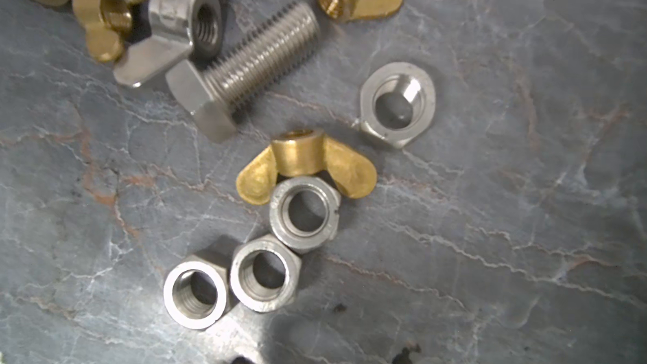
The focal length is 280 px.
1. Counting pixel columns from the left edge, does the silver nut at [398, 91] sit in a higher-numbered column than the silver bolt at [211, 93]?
yes
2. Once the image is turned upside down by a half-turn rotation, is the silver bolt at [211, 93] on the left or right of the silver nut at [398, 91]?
right
